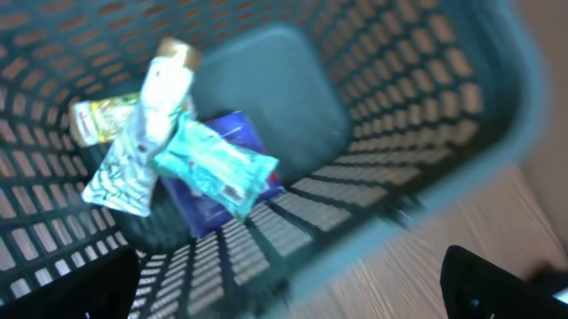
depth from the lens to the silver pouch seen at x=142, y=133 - 0.323 meters
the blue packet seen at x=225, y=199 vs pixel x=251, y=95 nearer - The blue packet seen at x=225, y=199
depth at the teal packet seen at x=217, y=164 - 0.335 meters
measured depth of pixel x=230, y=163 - 0.337 meters
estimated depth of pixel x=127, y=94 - 0.354 meters
